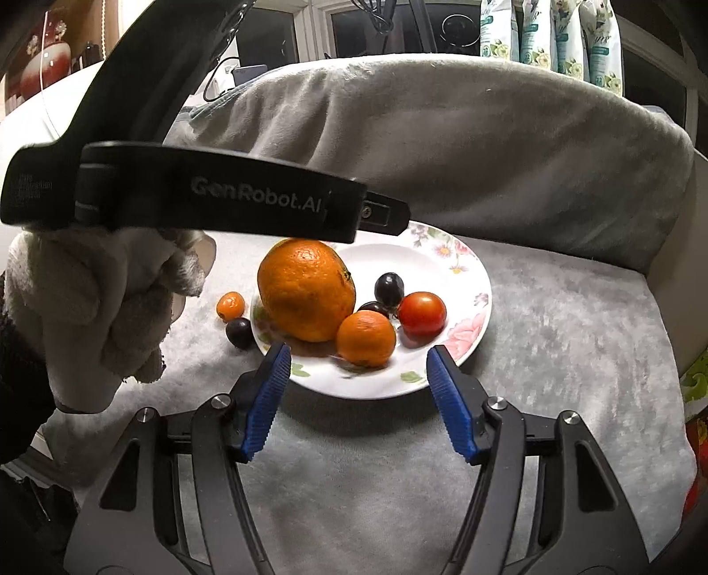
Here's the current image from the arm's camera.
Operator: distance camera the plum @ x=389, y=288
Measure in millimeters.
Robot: approx. 203 millimeters
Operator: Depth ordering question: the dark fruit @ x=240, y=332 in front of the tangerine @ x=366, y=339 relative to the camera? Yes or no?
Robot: no
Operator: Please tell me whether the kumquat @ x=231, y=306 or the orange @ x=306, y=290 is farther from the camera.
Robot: the kumquat
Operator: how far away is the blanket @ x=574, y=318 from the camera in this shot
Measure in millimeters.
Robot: approx. 177 millimeters
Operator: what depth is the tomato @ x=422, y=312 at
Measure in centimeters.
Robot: approx. 17.4 centimeters
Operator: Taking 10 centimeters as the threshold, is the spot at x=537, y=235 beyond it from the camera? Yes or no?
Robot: yes
